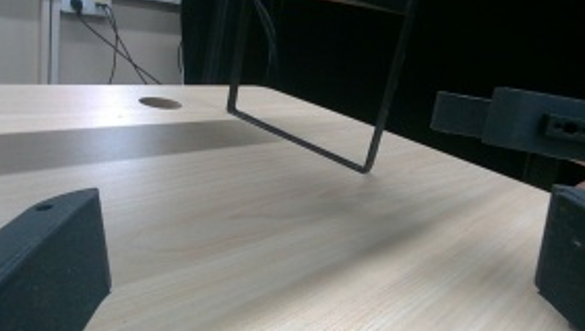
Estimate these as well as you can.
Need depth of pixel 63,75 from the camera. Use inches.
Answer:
67.5in
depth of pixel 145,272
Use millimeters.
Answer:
257mm
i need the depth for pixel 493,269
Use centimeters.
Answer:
34.6cm
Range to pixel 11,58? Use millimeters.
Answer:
1568mm
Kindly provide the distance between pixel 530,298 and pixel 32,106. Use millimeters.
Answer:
514mm
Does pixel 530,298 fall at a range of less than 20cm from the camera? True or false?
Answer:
false
